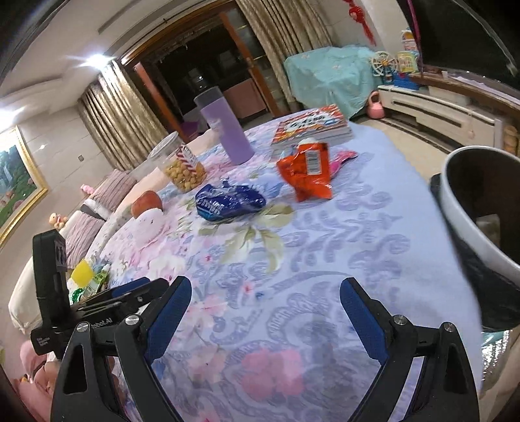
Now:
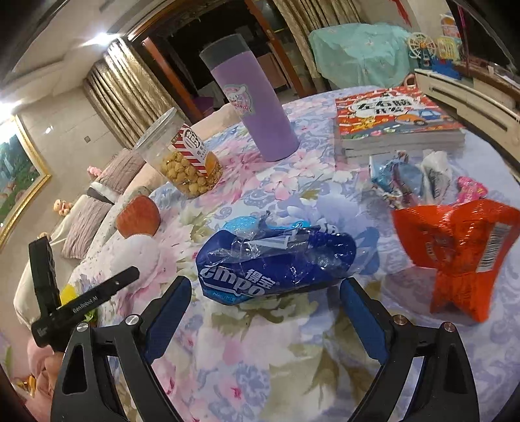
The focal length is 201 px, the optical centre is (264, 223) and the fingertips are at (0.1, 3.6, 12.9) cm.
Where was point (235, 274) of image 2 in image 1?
[209, 203]
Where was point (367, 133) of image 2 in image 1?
[286, 139]
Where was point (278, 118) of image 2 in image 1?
[241, 138]
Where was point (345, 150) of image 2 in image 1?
[274, 150]
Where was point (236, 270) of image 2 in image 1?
[209, 201]
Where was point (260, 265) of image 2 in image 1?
[219, 199]
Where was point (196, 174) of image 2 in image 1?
[189, 175]
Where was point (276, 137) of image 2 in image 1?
[239, 149]
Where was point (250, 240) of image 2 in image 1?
[216, 188]
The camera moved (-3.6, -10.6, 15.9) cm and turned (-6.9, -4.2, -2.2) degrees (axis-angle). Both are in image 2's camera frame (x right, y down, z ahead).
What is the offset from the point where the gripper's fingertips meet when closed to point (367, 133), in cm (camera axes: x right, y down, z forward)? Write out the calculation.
Match in image 1: (286, 139)
Lens distortion: too large to triangulate
Depth ~ 18.2 cm
Right of the camera ~ 11.3 cm
Down from the camera ~ -9.9 cm
From the fingertips = (right, down, depth) - fingertips = (11.3, -9.9, 18.2) - (0.1, 3.6, 12.9) = (11.2, -13.5, 5.3) cm
Between the fingers? no
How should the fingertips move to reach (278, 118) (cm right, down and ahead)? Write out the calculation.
Match in image 1: (241, 138)
Lens distortion: too large to triangulate
Depth ~ 25.0 cm
Right of the camera ~ 2.0 cm
Down from the camera ~ -14.5 cm
From the fingertips = (right, down, depth) - fingertips = (2.0, -14.5, 25.0) - (0.1, 3.6, 12.9) = (1.9, -18.1, 12.1) cm
Between the fingers? no
